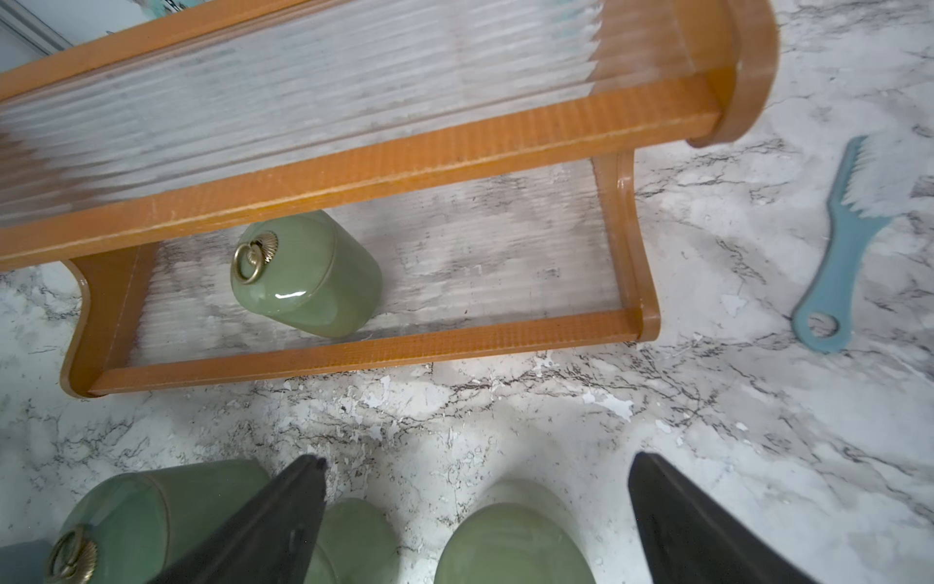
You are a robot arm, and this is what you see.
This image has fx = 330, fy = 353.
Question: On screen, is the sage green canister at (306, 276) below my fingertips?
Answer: No.

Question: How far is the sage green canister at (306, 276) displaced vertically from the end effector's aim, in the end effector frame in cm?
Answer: 0.7 cm up.

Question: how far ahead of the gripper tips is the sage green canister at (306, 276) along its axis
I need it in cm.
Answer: 11.4 cm.

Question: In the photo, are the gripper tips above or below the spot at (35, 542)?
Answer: Above.

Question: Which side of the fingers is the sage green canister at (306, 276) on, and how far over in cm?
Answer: 9.9 cm to the left.

